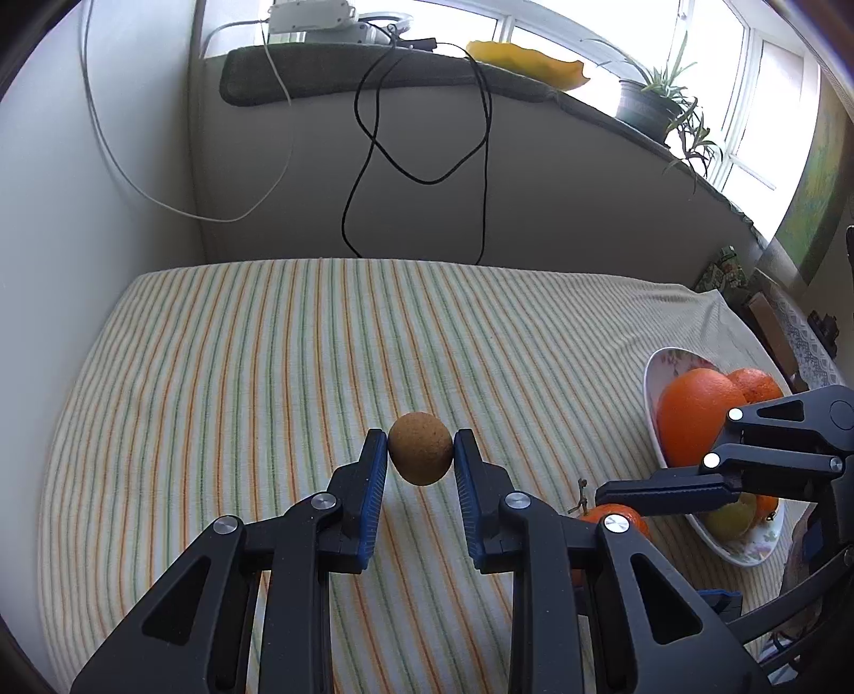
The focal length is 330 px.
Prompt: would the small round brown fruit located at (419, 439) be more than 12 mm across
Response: Yes.

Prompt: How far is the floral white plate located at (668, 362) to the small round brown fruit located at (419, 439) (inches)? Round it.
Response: They're about 8 in apart.

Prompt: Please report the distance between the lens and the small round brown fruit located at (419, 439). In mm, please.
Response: Estimated at 110 mm.

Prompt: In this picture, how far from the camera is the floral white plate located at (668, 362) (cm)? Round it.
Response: Estimated at 19 cm.

